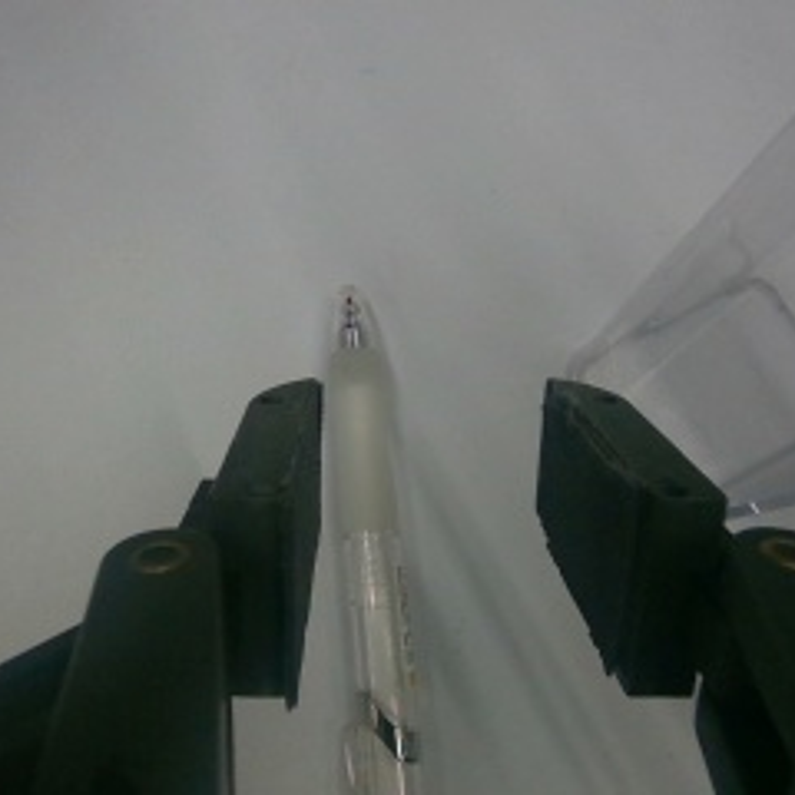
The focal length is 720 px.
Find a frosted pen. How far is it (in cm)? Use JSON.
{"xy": [379, 740], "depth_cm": 13.9}
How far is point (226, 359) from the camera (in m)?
0.161
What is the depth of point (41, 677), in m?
0.061
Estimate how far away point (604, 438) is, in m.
0.086
